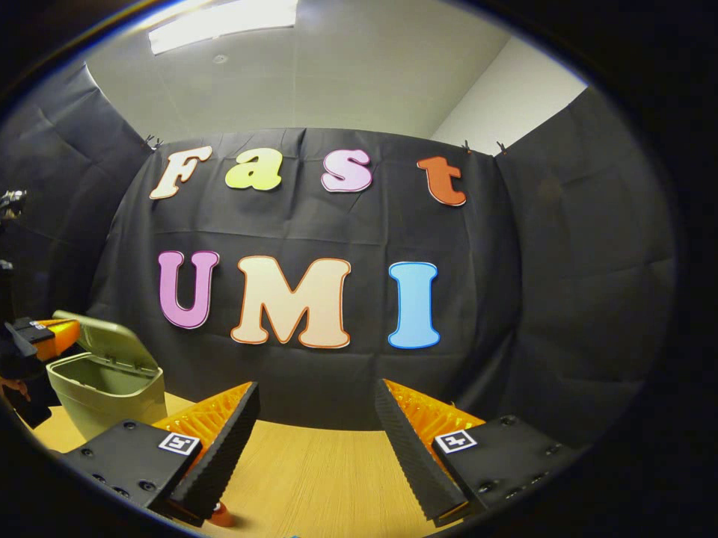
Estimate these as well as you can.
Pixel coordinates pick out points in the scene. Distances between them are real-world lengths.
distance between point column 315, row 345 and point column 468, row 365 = 52.4 cm
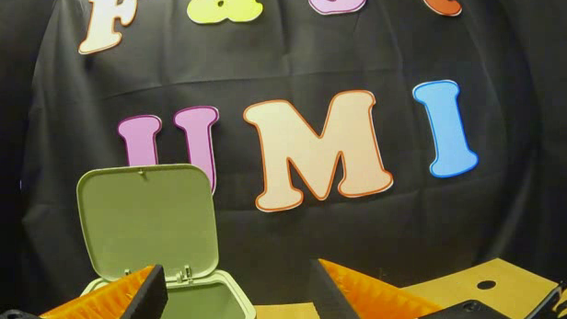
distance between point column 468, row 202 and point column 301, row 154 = 49.0 cm
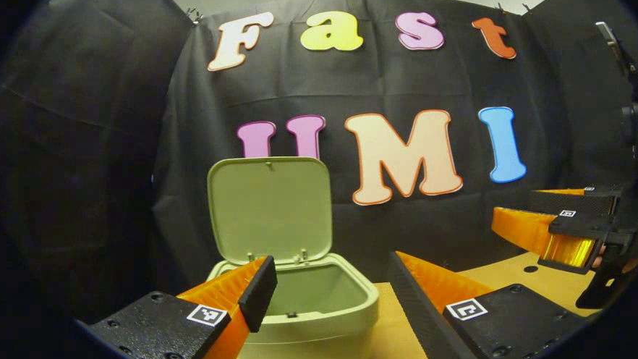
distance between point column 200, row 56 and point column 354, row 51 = 63.2 cm
